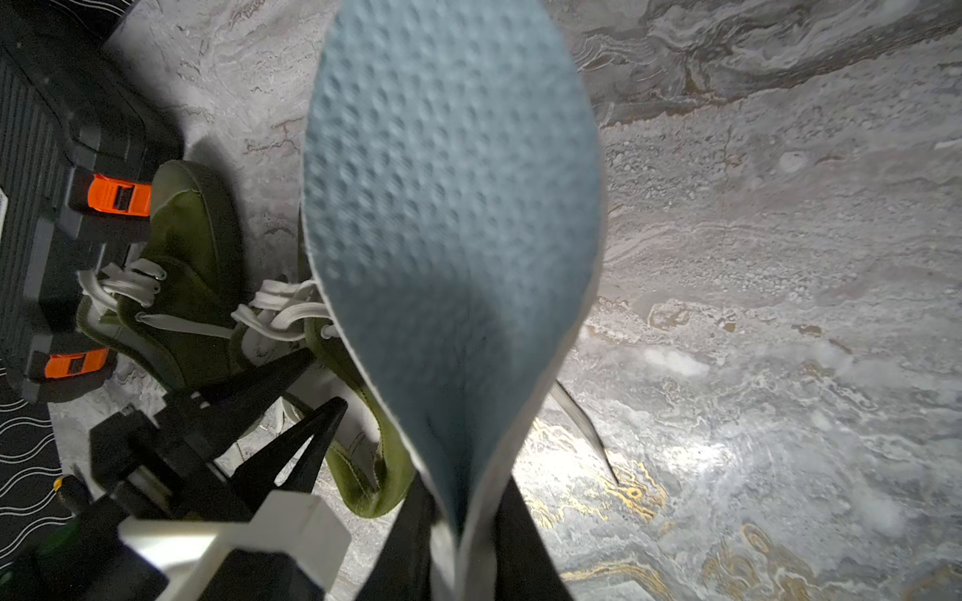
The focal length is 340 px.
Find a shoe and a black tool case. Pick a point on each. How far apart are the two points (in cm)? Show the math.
Shoe: at (155, 309), depth ≈ 28.6 cm
Black tool case: at (85, 140), depth ≈ 30.6 cm
Offset in the image plane ≈ 16.5 cm
Depth offset = 30.6 - 28.6 = 2.0 cm
Straight-line distance = sqrt(offset in the image plane^2 + depth offset^2) = sqrt(16.5^2 + 2.0^2) = 16.6 cm
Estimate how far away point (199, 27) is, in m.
0.337
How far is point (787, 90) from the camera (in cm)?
17.4
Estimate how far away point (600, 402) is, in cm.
22.0
